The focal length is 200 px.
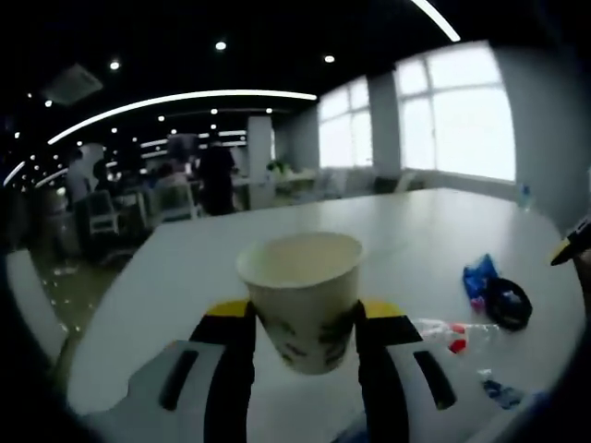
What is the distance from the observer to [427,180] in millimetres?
2237

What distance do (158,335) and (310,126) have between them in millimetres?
5125

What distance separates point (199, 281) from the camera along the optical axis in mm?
314

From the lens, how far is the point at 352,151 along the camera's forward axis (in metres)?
3.549

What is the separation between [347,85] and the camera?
3216 millimetres

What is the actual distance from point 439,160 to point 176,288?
2786mm

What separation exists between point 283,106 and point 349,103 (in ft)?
7.677

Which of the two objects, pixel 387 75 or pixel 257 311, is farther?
pixel 387 75

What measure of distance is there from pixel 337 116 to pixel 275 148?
2.438m

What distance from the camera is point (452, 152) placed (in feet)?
6.002

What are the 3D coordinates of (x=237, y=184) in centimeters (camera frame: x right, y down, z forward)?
(-100.8, -49.2, 287.2)

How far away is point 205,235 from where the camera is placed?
56.3 centimetres

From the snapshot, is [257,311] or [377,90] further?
[377,90]

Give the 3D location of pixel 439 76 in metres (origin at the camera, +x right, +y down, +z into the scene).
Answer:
(1.794, -1.853, 1.610)

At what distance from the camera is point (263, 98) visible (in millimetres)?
4354

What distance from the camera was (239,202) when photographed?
2.928m

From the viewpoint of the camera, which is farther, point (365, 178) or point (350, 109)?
point (350, 109)
